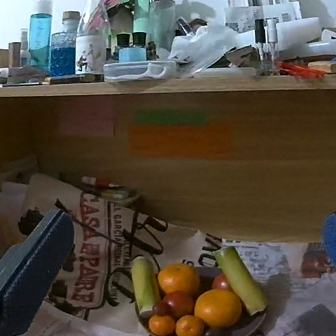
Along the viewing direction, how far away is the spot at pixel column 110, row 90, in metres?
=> Around 0.348 m
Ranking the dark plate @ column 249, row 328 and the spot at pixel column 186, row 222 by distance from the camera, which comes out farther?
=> The spot at pixel column 186, row 222
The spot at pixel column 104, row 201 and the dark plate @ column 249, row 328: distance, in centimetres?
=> Around 31.6 cm
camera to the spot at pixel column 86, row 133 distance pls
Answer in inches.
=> Around 24.7 in
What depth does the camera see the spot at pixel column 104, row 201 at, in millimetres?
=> Around 518 mm
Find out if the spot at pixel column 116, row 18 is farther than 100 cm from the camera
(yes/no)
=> No
